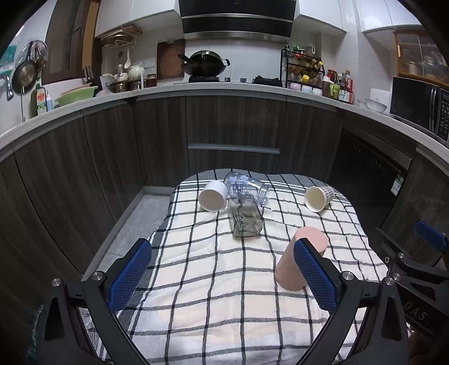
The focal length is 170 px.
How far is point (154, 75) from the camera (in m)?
1.22
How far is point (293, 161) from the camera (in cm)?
109.5
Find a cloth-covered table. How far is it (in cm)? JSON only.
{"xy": [196, 323], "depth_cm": 21.4}
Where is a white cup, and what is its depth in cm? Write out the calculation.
Location: (213, 195)
Endpoints: (211, 212), (214, 179)
Span in pixels = sqrt((214 - 211)^2 + (212 - 179)^2) = 33 px
True span ≈ 8.6 cm
Distance from the camera = focal length * true span / span in pixels = 170 * 8.6 / 33 = 44.3 cm
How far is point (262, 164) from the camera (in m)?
1.13
